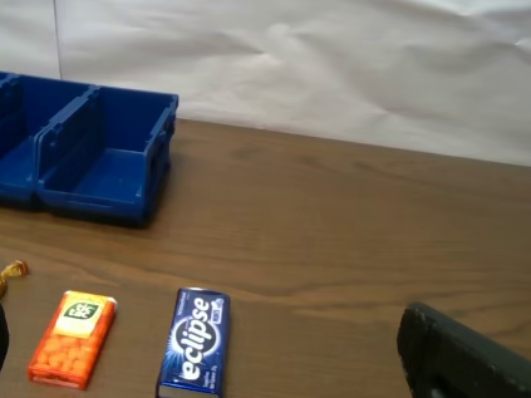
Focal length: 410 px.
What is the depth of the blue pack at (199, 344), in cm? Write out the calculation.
Physical size ~ 3.7 cm
Endpoints: (167, 341), (226, 348)
Apparent size = sqrt((226 - 167)**2 + (348 - 341)**2) = 59 px
Depth = focal length * physical size / apparent size = 410 * 3.7 / 59 = 25.7 cm
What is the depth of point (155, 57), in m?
0.580
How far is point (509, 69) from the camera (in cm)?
53.5
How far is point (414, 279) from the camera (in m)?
0.369
